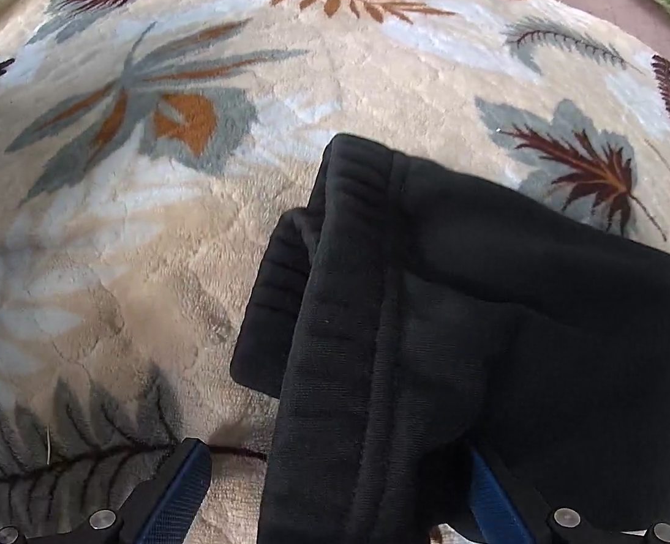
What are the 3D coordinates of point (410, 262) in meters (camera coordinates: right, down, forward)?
(0.025, -0.004, 0.126)

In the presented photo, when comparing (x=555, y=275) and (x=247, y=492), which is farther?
(x=555, y=275)

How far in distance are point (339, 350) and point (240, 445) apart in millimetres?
51

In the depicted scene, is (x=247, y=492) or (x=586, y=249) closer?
(x=247, y=492)

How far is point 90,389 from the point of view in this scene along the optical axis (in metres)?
0.115

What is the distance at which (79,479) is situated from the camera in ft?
0.329

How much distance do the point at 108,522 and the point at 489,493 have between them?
0.095 meters

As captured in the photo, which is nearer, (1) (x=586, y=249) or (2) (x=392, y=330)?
(2) (x=392, y=330)

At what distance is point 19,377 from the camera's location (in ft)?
0.364

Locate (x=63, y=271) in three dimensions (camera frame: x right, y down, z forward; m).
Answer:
(-0.114, -0.006, 0.130)

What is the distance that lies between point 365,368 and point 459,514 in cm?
5.9

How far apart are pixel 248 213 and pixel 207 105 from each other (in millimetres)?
71

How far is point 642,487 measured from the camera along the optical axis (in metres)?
0.101

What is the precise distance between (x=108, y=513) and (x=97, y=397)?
0.213ft

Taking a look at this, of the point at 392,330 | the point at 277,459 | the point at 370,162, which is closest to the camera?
the point at 277,459

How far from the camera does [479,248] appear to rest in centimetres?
13.1

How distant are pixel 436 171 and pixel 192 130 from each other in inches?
4.30

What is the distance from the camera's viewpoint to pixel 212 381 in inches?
4.81

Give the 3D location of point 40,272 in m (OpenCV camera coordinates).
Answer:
(-0.128, -0.007, 0.129)

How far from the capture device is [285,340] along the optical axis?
0.118m

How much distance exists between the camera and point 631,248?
0.495 feet

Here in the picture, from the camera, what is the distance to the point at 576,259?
0.437 ft

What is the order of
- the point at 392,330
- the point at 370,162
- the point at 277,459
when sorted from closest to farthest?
1. the point at 277,459
2. the point at 392,330
3. the point at 370,162
